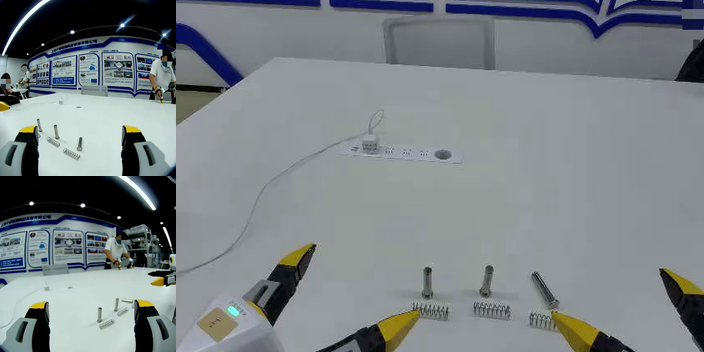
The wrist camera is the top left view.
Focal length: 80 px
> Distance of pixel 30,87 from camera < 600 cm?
yes
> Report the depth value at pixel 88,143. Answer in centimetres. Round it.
Pixel 88,143 sits about 21 cm away.
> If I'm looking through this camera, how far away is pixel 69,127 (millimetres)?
Around 308 mm.
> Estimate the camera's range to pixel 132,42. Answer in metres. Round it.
Somewhere near 1.79 m.
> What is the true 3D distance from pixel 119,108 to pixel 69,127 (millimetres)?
The distance is about 427 mm.
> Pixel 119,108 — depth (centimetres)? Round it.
Roughly 57 cm from the viewpoint.
